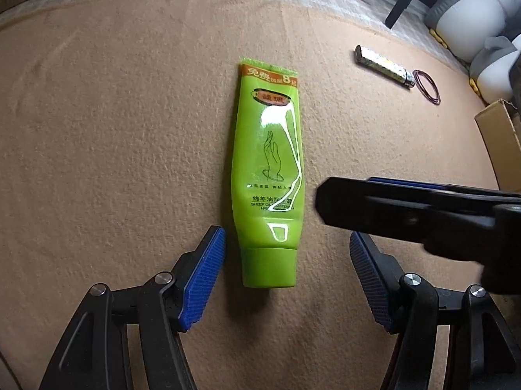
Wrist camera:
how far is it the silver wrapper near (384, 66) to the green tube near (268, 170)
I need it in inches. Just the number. 7
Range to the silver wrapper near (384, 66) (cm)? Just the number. 23
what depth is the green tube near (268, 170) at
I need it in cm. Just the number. 14
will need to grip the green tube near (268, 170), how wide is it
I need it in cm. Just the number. 4
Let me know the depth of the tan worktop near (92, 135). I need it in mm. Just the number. 112
